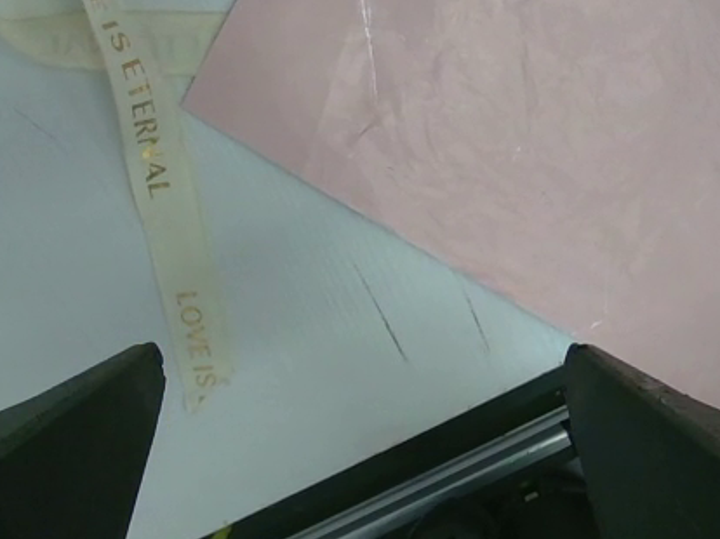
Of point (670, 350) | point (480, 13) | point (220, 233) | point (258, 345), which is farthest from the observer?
point (670, 350)

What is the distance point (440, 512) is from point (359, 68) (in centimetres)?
23.7

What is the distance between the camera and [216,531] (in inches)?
14.39

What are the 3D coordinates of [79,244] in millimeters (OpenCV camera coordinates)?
(-124, -11, 303)

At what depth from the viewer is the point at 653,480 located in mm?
102

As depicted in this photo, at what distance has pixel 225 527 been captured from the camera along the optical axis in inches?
14.38

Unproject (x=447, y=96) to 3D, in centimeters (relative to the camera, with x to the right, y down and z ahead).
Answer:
(3.8, -7.5, 29.9)

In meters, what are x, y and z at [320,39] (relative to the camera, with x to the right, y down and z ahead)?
(-0.016, -0.096, 0.285)

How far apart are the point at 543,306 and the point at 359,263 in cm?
9.6

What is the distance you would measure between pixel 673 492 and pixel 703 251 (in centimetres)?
27.8

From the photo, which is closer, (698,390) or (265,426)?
(265,426)

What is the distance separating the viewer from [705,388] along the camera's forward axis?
366 mm

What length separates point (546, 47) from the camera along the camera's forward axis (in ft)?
0.97

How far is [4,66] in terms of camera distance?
275mm

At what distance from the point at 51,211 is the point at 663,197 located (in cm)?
28.1

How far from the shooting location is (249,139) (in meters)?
0.29

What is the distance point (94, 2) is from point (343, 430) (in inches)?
8.82

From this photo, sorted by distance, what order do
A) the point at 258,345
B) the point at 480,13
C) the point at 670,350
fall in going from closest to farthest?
the point at 480,13 → the point at 258,345 → the point at 670,350

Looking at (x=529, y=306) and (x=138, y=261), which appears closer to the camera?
(x=138, y=261)

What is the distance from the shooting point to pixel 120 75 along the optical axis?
26.7 centimetres

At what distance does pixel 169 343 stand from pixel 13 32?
0.480 feet

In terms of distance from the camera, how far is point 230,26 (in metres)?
0.28

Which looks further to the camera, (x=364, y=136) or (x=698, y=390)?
(x=698, y=390)
